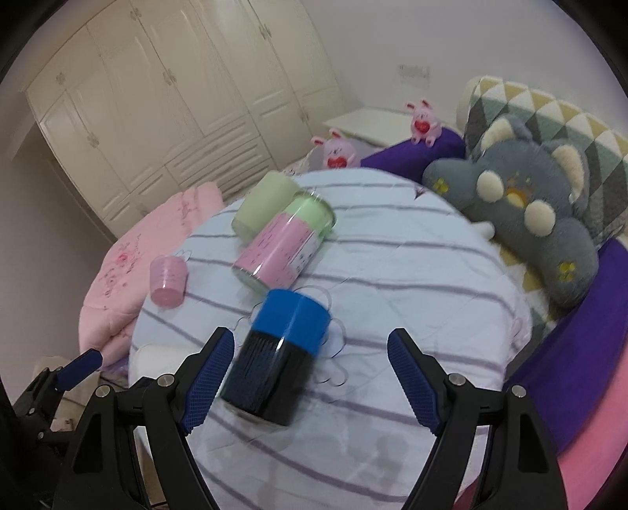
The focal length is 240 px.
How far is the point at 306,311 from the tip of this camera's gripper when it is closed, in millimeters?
62

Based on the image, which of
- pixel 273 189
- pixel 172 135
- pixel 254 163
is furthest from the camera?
pixel 254 163

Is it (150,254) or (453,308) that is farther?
(150,254)

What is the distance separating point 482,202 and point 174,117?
197.0cm

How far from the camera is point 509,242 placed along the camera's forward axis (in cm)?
51.1

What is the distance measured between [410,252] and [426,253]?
0.064 feet

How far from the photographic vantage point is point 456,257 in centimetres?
22.8

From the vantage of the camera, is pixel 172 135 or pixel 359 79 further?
pixel 172 135

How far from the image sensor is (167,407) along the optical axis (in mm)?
59

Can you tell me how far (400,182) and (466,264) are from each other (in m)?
0.19

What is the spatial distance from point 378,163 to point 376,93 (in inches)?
43.20

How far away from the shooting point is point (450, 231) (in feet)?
0.83

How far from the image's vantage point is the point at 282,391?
0.16 m

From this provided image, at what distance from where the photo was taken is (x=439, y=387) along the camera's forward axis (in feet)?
0.23

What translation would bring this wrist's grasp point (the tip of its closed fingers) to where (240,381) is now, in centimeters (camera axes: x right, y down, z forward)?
(-5.2, 4.7, 3.1)

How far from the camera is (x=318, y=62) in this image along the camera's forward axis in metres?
1.43

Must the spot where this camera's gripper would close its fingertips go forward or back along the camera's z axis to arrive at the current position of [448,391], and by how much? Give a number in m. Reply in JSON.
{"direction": "back", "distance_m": 0.061}

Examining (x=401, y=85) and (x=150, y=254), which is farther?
(x=401, y=85)

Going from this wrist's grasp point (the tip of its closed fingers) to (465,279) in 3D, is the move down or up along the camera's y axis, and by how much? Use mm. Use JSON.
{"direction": "up", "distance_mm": 27}

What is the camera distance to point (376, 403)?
169 millimetres

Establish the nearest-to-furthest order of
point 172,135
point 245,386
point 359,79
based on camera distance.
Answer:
point 245,386 → point 359,79 → point 172,135

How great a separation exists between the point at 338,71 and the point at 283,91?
483 millimetres

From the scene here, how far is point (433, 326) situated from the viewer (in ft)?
0.63

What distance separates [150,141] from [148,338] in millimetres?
1811

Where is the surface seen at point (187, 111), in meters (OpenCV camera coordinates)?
(-0.915, -1.196, 1.368)

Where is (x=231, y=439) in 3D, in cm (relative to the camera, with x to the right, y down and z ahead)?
(-7.5, 16.4, 18.3)

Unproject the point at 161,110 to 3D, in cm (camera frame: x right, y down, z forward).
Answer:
(-111.3, -119.8, 127.6)
